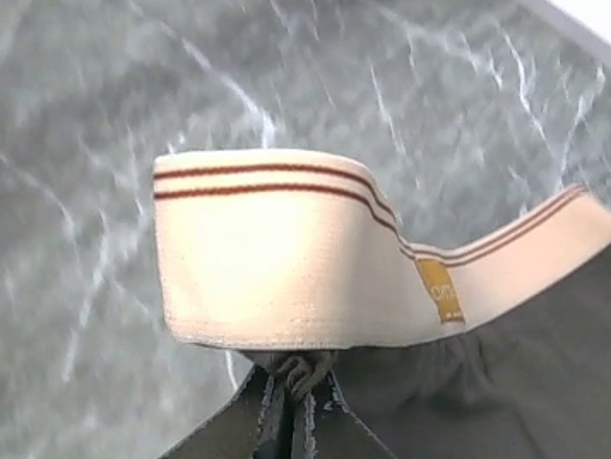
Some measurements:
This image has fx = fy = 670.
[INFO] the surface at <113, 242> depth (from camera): 14.1 inches.
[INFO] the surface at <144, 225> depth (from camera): 14.3 inches.
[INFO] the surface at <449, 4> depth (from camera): 17.0 inches.
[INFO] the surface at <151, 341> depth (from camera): 12.7 inches.
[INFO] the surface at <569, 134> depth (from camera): 14.4 inches.
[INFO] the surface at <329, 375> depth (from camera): 4.9 inches.
